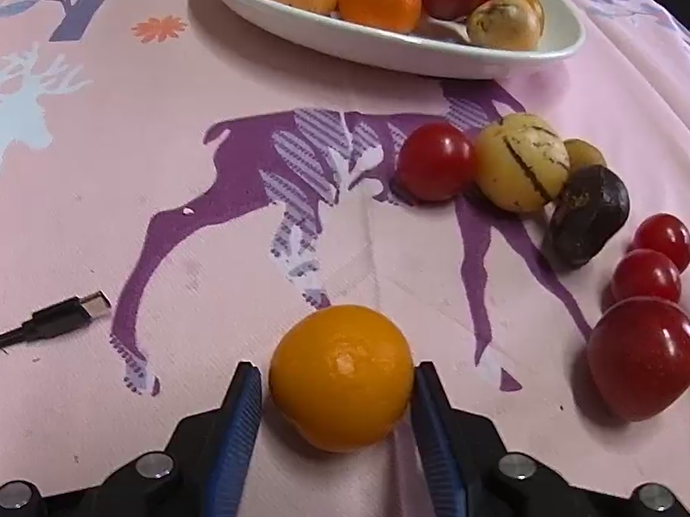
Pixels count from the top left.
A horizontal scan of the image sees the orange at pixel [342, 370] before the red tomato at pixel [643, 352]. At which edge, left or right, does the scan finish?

Right

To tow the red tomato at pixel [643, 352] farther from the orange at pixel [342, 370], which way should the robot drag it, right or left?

Right

